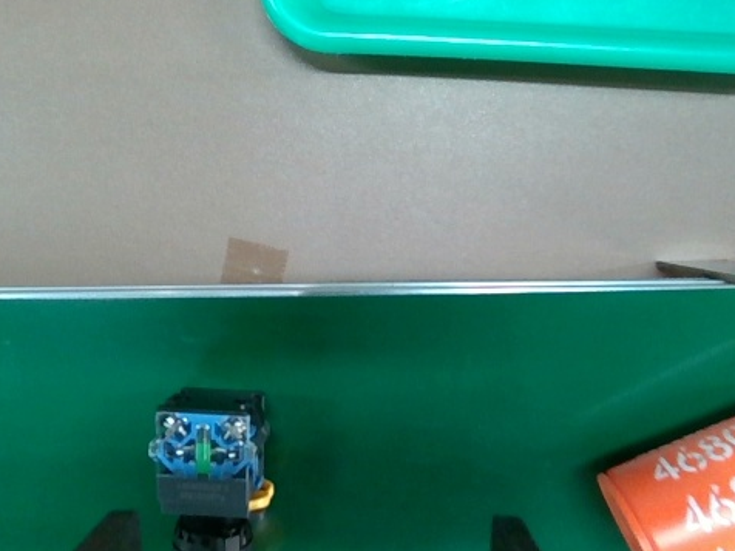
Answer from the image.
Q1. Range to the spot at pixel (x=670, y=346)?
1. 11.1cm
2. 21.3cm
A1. 2

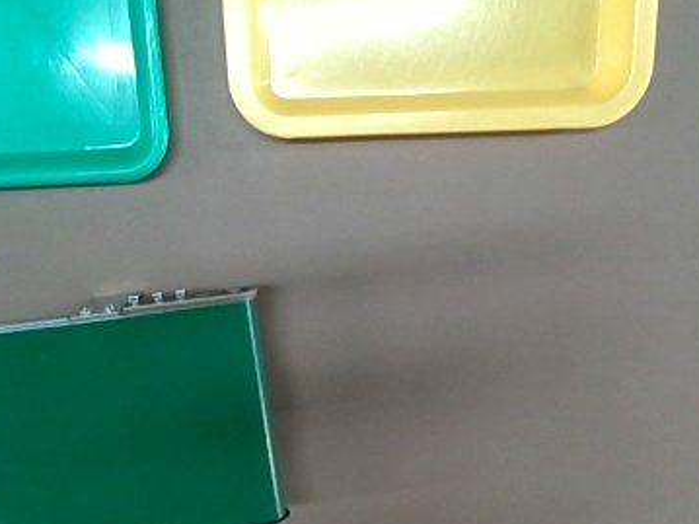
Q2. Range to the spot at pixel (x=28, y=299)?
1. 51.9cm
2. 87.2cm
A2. 1

